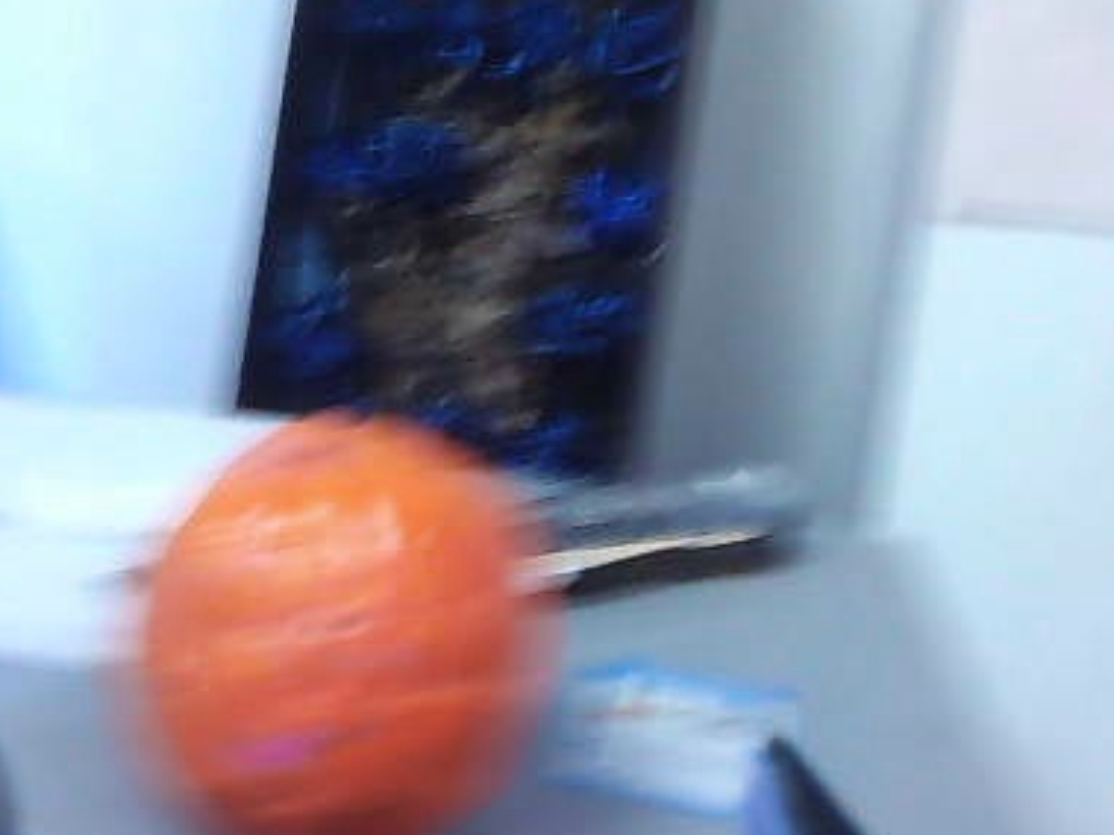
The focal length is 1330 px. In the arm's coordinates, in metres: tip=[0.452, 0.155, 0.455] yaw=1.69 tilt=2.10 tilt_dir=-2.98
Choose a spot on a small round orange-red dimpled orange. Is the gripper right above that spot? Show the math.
Small round orange-red dimpled orange: pixel (339, 636)
Where the gripper would land: below the image
Error right in the image ~ -0.017 m
Error up in the image ~ 0.121 m
Image right, in the arm's axes = (cos(yaw), sin(yaw)) = (cos(1.69), sin(1.69)) = (-0.119, 0.993)
Image up, in the arm's axes = (-sin(yaw), cos(yaw)) = (-0.993, -0.119)
Move = error right * image right + error up * image up = -0.017 * (-0.119, 0.993) + 0.121 * (-0.993, -0.119) = (-0.118, -0.031) m
Goal = tip + move = (0.452, 0.155) + (-0.118, -0.031) = (0.334, 0.124) m
Distance to move = sqrt((-0.118)**2 + (-0.031)**2) = 0.122 m
Lined up (within 0.02 m)? 0.122 >= 0.02, so no
